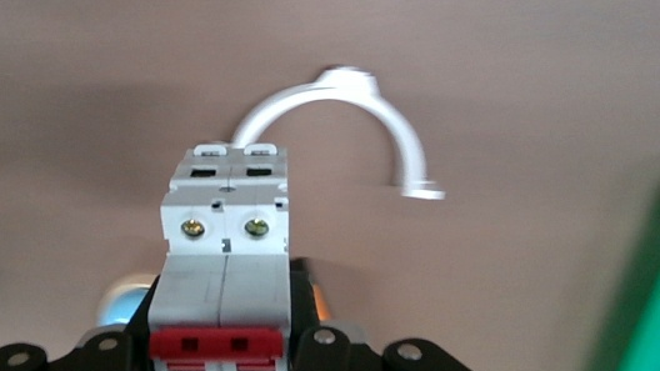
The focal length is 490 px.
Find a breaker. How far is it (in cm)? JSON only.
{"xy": [219, 312], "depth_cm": 12.0}
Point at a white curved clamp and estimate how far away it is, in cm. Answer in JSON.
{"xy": [341, 83], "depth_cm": 29.9}
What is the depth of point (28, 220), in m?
0.34
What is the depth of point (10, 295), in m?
0.36
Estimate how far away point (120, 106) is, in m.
0.31
